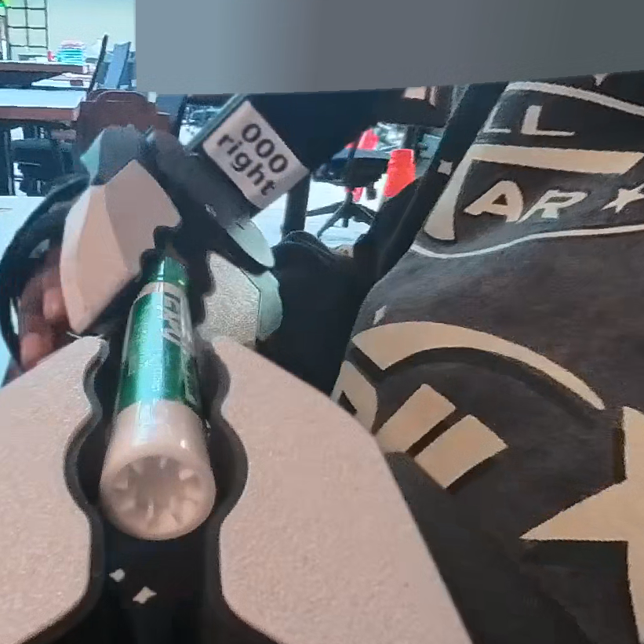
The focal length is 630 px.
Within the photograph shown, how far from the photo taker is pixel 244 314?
0.711ft

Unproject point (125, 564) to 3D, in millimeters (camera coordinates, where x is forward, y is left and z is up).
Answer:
(173, 58, -73)

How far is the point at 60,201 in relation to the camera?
0.728 ft

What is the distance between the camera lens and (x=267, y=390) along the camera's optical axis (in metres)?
0.108

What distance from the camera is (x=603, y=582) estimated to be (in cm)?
13.2

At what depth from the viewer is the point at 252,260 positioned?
0.827 ft

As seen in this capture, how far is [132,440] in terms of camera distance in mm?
91

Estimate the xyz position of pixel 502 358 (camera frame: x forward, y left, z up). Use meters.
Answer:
(0.187, -0.045, -0.012)

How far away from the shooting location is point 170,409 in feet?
0.327

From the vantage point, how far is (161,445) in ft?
0.293

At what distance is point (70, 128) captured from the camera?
5.531ft
